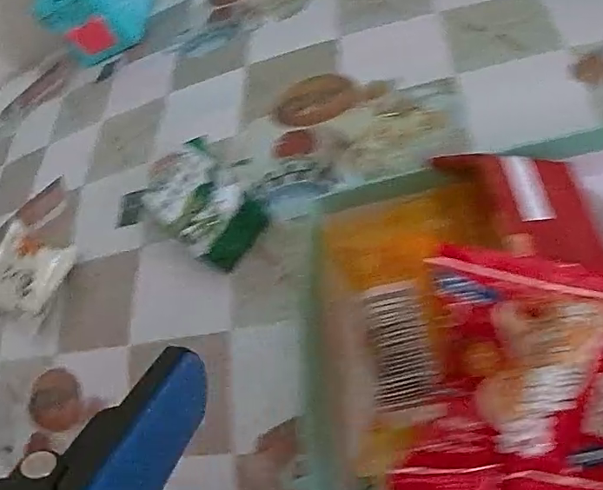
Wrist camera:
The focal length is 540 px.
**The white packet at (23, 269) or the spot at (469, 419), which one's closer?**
spot at (469, 419)

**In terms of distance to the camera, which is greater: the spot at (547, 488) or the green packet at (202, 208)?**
green packet at (202, 208)

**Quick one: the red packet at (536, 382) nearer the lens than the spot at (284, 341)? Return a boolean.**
true

